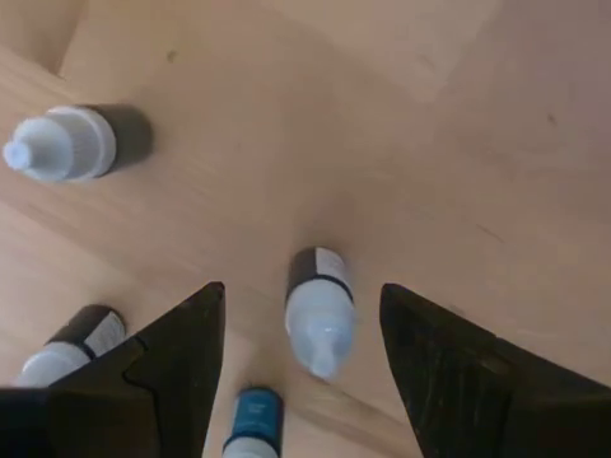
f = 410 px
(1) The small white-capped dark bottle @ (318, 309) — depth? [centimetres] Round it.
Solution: 10 centimetres.
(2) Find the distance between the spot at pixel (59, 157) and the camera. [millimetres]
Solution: 83 millimetres.
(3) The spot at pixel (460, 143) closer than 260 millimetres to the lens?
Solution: Yes.
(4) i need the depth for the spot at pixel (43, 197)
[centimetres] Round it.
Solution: 13 centimetres.
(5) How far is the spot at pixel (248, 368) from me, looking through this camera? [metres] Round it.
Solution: 0.15 metres.
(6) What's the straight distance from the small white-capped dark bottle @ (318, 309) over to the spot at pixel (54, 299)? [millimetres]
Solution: 98 millimetres.
